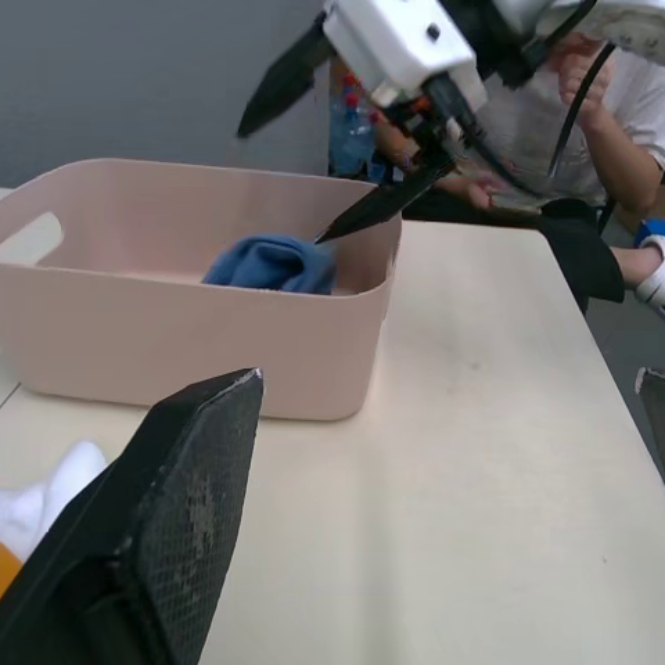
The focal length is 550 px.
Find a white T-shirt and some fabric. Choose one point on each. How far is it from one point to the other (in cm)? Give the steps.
White T-shirt: pixel (521, 121), depth ≈ 102.1 cm
Fabric: pixel (272, 262), depth ≈ 33.8 cm
Offset across the image ≈ 46.6 cm
Depth offset = 102.1 - 33.8 = 68.3 cm
Distance = sqrt(offset across the image^2 + depth offset^2) = sqrt(46.6^2 + 68.3^2) = 82.7 cm
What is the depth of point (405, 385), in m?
0.372
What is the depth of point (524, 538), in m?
0.285
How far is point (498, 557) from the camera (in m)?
0.275
